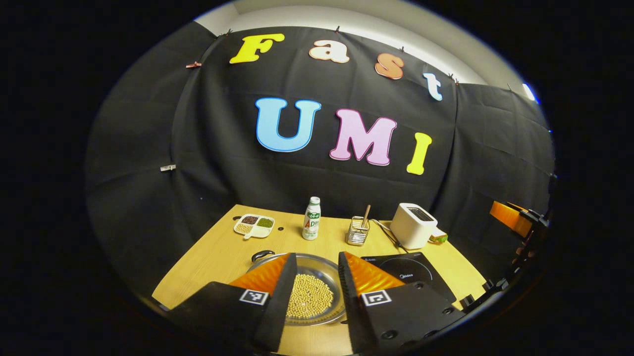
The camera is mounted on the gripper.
Operator: Tell me the distance from the viewpoint to the spot at pixel (228, 73). Use millimetres.
Robot: 579 mm
Operator: How much further away from here is the spot at pixel (401, 187) than the spot at pixel (342, 85)? Use millimetres.
Robot: 158 mm
Operator: what is distance of the spot at pixel (414, 104) to the camera
Use millimetres.
Robot: 755 mm
Operator: Can you tell how far the spot at pixel (324, 91) is from the camera? Use millimetres.
Robot: 698 mm
Operator: How far is the spot at pixel (394, 263) from me, looking through this camera? Use millimetres.
Robot: 418 mm
Operator: From the camera's point of view, is the spot at pixel (249, 122) more than 300 mm away? Answer yes or no.
Robot: yes
Operator: Q: distance between the spot at pixel (324, 91) and the spot at pixel (249, 122)? Use millimetres.
Robot: 421 mm
